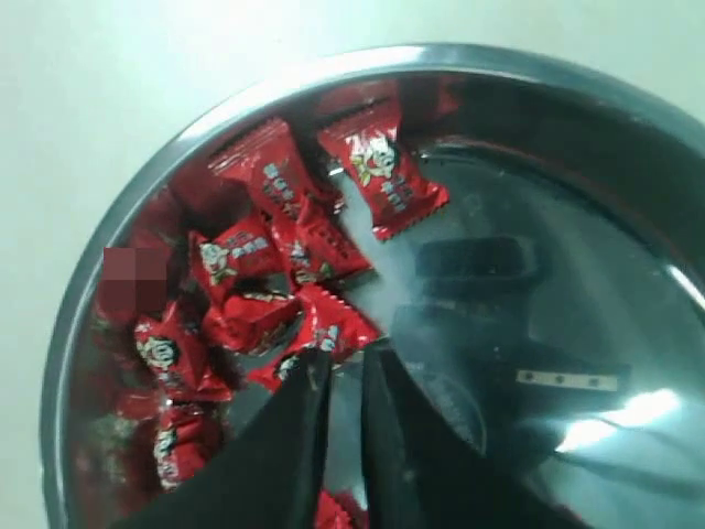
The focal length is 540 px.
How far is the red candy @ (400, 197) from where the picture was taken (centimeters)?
That's 17.6 cm.
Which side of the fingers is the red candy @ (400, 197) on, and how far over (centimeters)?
Something like 1.7 cm to the right.
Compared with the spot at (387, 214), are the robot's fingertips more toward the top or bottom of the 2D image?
The robot's fingertips are nearer the bottom of the 2D image than the spot at (387, 214).
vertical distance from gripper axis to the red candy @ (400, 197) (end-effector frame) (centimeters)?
You need 2.4 cm up.
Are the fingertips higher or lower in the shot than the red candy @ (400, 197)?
In the shot, the fingertips appear lower than the red candy @ (400, 197).
